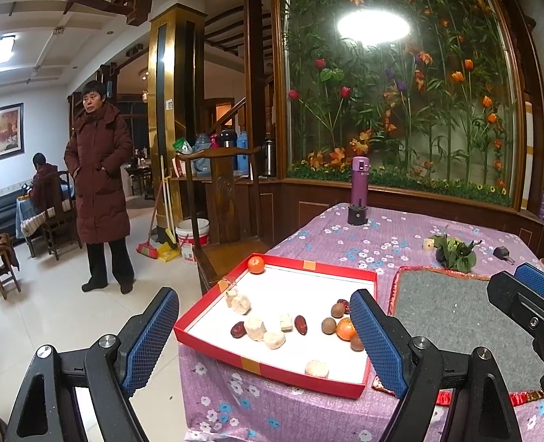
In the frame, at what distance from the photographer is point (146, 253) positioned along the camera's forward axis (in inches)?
87.66

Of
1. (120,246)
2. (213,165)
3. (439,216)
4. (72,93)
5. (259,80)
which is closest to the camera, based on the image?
(213,165)

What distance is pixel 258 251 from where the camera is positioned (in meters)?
1.251

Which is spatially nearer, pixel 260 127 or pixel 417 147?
pixel 417 147

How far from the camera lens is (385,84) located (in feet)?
4.369

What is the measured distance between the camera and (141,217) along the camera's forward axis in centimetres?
346.1

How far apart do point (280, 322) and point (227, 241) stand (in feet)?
3.437

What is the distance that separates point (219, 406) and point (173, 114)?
2.243 m

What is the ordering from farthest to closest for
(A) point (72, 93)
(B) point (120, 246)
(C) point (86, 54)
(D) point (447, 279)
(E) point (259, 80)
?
1. (A) point (72, 93)
2. (C) point (86, 54)
3. (E) point (259, 80)
4. (B) point (120, 246)
5. (D) point (447, 279)

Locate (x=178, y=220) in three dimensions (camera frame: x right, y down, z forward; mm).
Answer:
(-918, -12, 2294)

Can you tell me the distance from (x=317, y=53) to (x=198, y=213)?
1791mm

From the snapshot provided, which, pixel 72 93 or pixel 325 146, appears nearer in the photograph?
pixel 325 146

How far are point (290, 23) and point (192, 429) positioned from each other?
2.231 meters

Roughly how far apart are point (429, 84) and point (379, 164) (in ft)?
2.283

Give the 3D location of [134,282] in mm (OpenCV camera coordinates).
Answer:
(-1133, 498, 1757)

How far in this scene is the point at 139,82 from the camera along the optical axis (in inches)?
149.62

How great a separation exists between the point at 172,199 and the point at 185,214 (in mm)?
206

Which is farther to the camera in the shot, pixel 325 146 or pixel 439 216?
pixel 325 146

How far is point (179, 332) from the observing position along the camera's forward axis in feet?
0.949

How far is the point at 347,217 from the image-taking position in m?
0.871

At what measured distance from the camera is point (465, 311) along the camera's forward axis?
331 millimetres

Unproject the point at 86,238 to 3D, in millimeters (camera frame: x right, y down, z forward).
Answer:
(-1256, 109, 1319)

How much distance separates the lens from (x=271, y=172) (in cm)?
191.5
